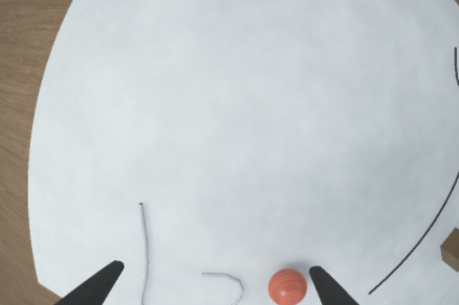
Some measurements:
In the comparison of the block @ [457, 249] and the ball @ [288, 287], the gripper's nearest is the ball.
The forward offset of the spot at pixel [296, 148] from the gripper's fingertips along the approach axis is 8.0 centimetres.
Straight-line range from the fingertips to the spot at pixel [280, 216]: 10.0 centimetres.
